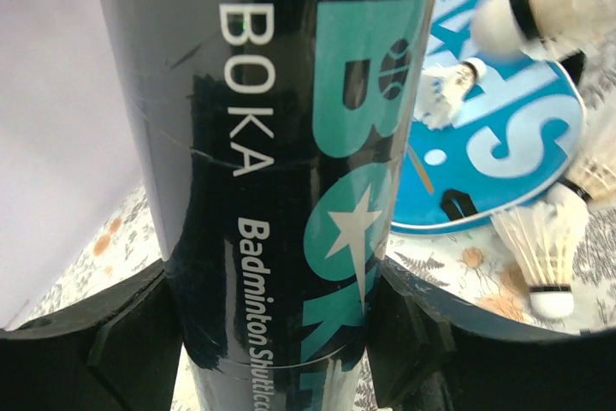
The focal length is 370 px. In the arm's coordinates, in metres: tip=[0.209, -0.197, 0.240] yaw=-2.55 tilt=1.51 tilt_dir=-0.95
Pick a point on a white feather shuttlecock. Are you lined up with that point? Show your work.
White feather shuttlecock: pixel (541, 229)
Where the gripper would land if lowered vertically: (402, 363)
Offset right in the image ≈ 0.125 m
Offset up in the image ≈ 0.075 m
Image right, in the arm's axes = (cos(yaw), sin(yaw)) = (cos(-2.55), sin(-2.55)) = (-0.830, -0.558)
Image up, in the arm's axes = (-sin(yaw), cos(yaw)) = (0.558, -0.830)
Move = offset right × image right + offset up × image up = 0.125 × (-0.830, -0.558) + 0.075 × (0.558, -0.830) = (-0.062, -0.132) m
Target = tip + move = (0.209, -0.197) + (-0.062, -0.132) = (0.147, -0.329) m
Distance to move = √((-0.062)² + (-0.132)²) = 0.146 m
Lined up (within 0.02 m)? 0.146 ≥ 0.02, so no
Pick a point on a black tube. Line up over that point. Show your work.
Black tube: pixel (269, 111)
Where the gripper would land if lowered vertically: (402, 363)
Offset right in the image ≈ 0.043 m (measured in the arm's xy plane; from this camera angle, the point appears left of the landing spot)
Offset up in the image ≈ -0.023 m (measured in the arm's xy plane; from this camera angle, the point appears above the landing spot)
Image right, in the arm's axes = (cos(yaw), sin(yaw)) = (cos(-2.55), sin(-2.55)) = (-0.830, -0.558)
Image up, in the arm's axes = (-sin(yaw), cos(yaw)) = (0.558, -0.830)
Move = offset right × image right + offset up × image up = 0.043 × (-0.830, -0.558) + (-0.023) × (0.558, -0.830) = (-0.049, -0.005) m
Target = tip + move = (0.209, -0.197) + (-0.049, -0.005) = (0.160, -0.202) m
Distance to move = √((-0.049)² + (-0.005)²) = 0.049 m
Already lined up (within 0.02 m)? 0.049 ≥ 0.02, so no
